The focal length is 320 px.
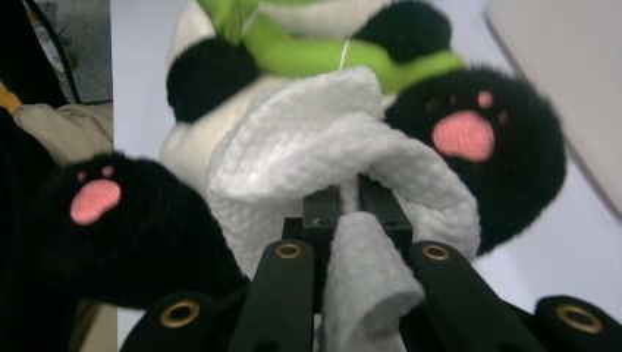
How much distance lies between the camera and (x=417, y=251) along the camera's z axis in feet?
0.23

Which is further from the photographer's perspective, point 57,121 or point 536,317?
point 57,121

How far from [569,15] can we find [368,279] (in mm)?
266

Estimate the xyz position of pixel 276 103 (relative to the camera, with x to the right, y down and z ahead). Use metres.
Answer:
(-0.009, -0.020, 0.087)

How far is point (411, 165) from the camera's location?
0.09 meters

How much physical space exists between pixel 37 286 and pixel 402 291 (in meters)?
0.29

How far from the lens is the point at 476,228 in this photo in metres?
0.09

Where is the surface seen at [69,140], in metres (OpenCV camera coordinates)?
(-0.242, -0.036, 0.317)

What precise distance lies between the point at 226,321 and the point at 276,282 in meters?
0.01

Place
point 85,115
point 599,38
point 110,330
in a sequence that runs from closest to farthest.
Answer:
1. point 599,38
2. point 110,330
3. point 85,115

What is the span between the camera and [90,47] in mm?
1130

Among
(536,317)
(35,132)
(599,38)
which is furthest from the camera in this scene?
(35,132)

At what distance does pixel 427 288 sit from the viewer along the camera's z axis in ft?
0.20

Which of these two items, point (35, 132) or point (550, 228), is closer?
point (550, 228)

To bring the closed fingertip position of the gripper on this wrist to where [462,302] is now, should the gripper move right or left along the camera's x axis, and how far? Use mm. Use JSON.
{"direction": "right", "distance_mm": 18}

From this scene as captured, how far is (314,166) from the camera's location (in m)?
0.09

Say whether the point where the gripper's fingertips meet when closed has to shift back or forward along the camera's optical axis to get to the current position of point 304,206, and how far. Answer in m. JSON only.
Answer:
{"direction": "back", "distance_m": 0.025}

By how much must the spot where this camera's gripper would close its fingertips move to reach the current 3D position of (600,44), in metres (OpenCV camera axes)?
(0.181, -0.093, 0.096)

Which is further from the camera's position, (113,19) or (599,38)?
(113,19)

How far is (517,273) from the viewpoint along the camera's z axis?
0.20 m

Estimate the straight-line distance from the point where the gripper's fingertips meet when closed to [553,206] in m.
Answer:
0.19

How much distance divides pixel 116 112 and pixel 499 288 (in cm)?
28.0

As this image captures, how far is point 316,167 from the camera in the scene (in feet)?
0.29

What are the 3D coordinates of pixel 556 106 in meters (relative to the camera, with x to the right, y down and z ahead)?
(0.186, -0.053, 0.240)

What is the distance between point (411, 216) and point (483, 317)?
0.04m

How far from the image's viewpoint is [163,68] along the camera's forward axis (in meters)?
0.25
